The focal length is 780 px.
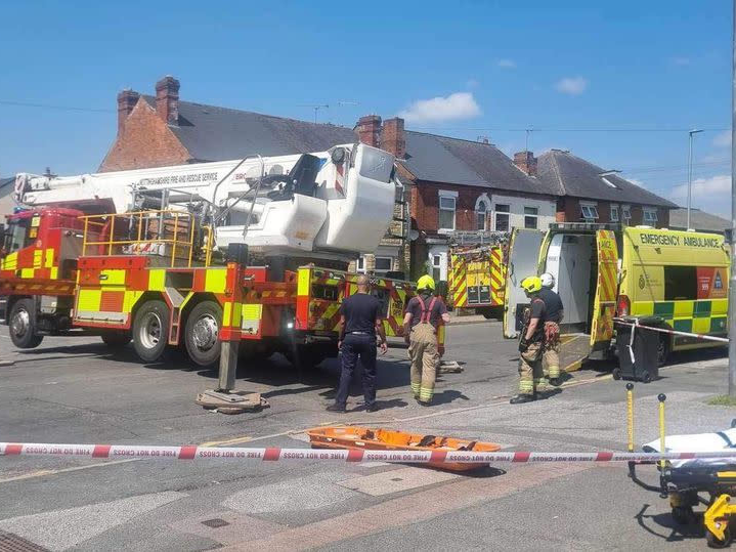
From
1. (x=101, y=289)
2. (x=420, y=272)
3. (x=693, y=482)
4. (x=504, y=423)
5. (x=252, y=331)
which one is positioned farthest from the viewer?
(x=420, y=272)

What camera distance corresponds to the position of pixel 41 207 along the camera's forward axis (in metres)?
16.9

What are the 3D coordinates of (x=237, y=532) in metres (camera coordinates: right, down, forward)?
(-0.87, 1.72, 5.26)

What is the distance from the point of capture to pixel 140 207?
47.3ft

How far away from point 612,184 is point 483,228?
37.5 feet

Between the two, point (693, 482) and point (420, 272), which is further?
point (420, 272)

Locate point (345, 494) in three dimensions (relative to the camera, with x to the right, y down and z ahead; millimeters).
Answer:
(-175, 1699, 6107)

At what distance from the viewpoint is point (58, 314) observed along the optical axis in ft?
50.0

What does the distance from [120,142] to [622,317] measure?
28367mm

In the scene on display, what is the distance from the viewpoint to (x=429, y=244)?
33.2 m

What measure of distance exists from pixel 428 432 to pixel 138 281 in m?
6.52

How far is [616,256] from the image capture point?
13.4 m

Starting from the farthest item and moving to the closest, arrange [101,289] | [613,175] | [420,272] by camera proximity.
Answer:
[613,175] → [420,272] → [101,289]

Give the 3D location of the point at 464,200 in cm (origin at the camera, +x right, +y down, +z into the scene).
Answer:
(423, -333, 3440)

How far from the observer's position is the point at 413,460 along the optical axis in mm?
5607

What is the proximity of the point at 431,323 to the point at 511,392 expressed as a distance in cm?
211

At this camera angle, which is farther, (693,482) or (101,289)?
(101,289)

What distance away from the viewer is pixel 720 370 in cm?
1408

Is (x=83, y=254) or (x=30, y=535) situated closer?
(x=30, y=535)

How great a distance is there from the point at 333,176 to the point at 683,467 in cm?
800

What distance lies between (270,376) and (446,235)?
67.9 ft

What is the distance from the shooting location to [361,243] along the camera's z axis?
40.9 feet

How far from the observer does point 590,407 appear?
32.6 feet
